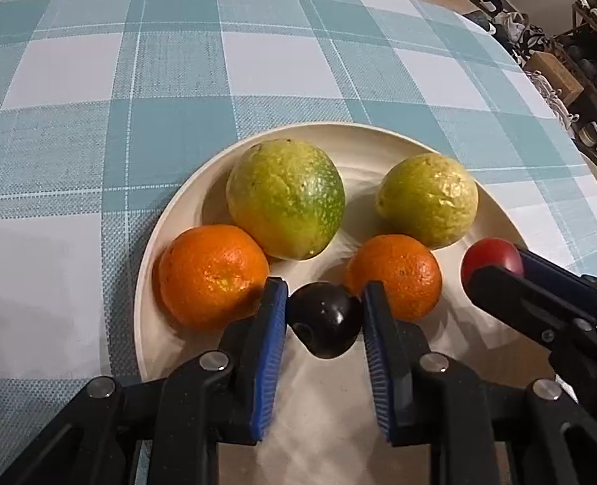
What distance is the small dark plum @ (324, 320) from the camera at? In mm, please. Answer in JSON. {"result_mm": 123}
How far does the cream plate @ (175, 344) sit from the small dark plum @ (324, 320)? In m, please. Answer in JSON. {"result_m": 0.071}
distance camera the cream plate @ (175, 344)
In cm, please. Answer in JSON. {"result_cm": 15.3}
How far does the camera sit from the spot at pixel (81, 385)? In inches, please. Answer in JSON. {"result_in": 5.6}
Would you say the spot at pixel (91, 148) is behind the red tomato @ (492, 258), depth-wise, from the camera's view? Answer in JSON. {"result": true}
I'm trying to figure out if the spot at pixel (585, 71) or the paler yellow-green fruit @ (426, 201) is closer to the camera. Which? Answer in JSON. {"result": "paler yellow-green fruit @ (426, 201)"}
